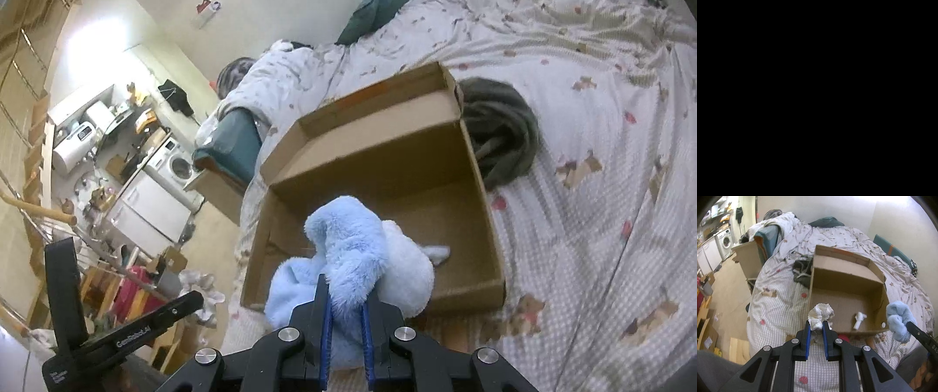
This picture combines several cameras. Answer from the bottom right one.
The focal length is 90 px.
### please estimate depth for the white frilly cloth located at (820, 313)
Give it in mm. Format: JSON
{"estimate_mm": 121}

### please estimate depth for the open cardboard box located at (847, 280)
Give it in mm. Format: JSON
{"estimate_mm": 309}

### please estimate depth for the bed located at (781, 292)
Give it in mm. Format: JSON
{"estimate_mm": 349}

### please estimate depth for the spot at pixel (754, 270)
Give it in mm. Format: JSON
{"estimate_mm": 730}

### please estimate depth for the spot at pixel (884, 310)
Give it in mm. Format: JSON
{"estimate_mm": 280}

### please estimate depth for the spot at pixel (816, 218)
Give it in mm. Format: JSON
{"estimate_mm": 1090}

